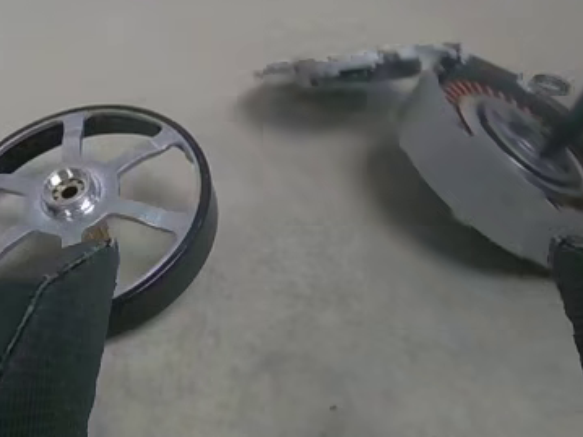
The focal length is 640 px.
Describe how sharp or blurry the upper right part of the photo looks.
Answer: The upper right part looks blurry, with smeared edges on the objects there.
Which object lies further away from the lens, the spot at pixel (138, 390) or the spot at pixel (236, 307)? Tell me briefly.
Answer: It would be the spot at pixel (236, 307).
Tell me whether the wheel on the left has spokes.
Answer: Yes, the wheel on the left has spokes running out from its hub.
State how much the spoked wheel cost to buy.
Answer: I can't tell what the wheel cost from this photo.
